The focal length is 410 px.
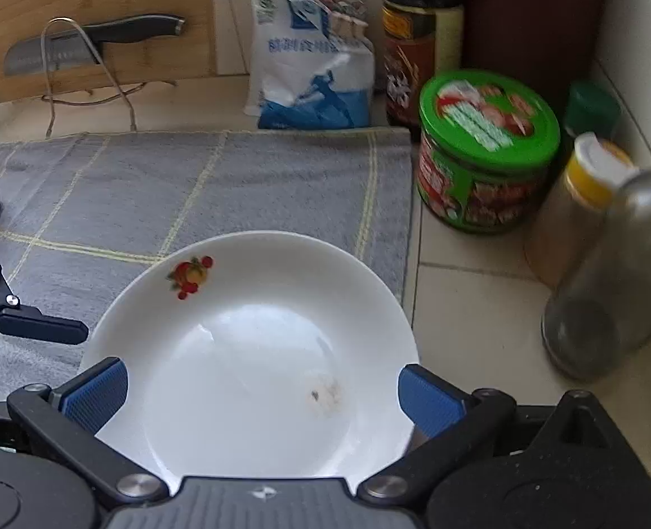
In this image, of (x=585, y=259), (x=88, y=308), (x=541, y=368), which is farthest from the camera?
(x=88, y=308)

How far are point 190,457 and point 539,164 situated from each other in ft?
0.859

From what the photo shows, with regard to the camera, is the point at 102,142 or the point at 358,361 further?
the point at 102,142

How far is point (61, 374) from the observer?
0.228m

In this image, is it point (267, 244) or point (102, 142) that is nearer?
point (267, 244)

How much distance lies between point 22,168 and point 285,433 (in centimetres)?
44.8

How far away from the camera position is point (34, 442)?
6.3 centimetres

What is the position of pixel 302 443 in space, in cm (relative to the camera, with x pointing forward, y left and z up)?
(18.0, 0.9, -8.2)

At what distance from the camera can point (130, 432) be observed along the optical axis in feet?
0.588

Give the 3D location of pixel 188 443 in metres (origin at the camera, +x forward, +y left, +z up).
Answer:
(0.182, 0.064, -0.089)

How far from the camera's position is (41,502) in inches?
1.63

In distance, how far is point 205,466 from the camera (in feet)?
0.577

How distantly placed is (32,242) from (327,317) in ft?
0.980

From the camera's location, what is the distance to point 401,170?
1.104 feet

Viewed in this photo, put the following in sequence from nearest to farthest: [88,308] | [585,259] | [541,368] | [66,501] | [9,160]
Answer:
1. [66,501]
2. [585,259]
3. [541,368]
4. [88,308]
5. [9,160]

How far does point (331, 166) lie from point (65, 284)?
0.814 ft

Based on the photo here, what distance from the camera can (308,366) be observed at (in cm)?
21.4

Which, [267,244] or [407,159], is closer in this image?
[267,244]

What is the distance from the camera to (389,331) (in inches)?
7.58

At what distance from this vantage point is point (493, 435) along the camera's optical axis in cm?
7.5

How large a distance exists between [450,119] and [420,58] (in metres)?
0.078

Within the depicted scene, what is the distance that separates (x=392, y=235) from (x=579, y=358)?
0.155 meters

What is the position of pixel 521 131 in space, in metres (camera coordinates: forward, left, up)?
(0.248, -0.134, 0.087)
